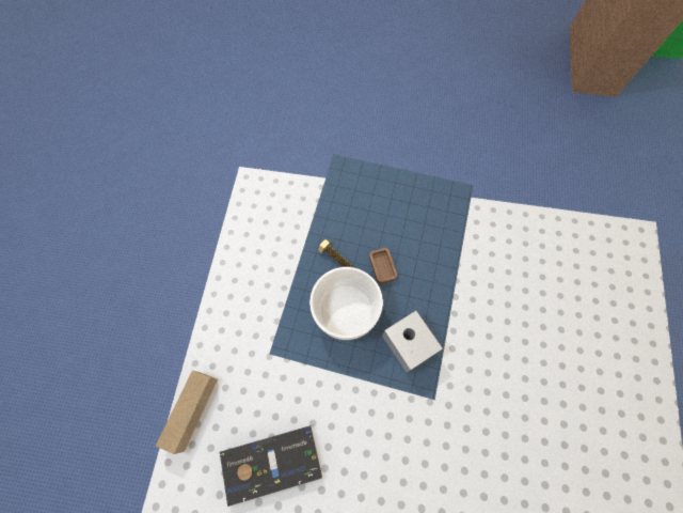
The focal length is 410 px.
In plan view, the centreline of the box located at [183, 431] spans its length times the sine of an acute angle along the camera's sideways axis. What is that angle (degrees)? 22
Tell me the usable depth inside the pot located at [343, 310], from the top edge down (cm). 8.4
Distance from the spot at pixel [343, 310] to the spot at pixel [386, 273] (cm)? 13.4
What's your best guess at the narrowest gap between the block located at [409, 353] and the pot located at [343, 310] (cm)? 2.3
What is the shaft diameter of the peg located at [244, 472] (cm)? 2.7
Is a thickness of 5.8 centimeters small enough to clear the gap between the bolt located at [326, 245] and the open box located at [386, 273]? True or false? false
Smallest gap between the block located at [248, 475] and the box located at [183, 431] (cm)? 7.1
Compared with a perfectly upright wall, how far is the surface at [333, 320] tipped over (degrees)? 90
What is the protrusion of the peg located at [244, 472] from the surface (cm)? 0.7
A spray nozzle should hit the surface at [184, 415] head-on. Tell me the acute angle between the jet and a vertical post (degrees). 1
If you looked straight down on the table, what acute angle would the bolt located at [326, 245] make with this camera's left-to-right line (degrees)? 43
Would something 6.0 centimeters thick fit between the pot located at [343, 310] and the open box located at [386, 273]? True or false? false
